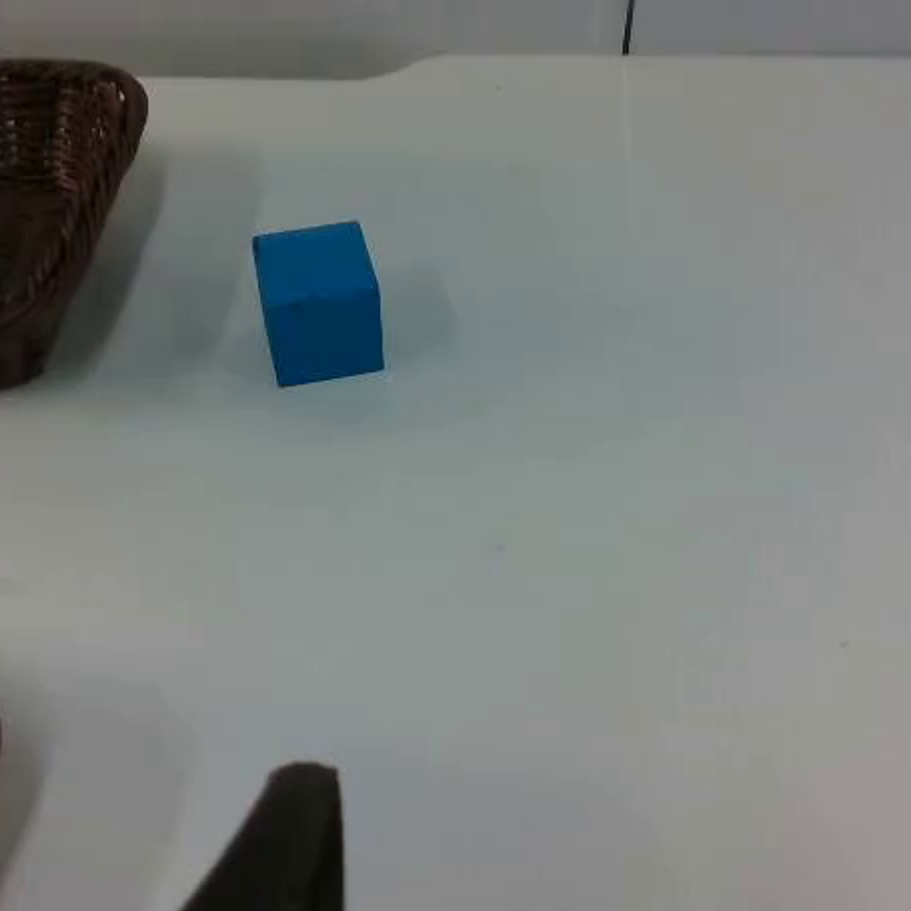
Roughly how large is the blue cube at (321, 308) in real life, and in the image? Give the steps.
Actual size ≈ 6.6 cm
Endpoints: (309, 229), (333, 378)
Apparent size = √((333 − 309)² + (378 − 229)²) = 151 px
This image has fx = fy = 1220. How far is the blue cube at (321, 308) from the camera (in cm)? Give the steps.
Depth = focal length × actual size ÷ apparent size = 1220 × 6.6 ÷ 151 = 53.3 cm
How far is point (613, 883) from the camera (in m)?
0.396
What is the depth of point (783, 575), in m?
0.474
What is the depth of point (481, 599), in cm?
47.0
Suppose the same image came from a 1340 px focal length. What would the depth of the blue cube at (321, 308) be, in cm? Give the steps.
Depth = focal length × actual size ÷ apparent size = 1340 × 6.6 ÷ 151 = 58.6 cm
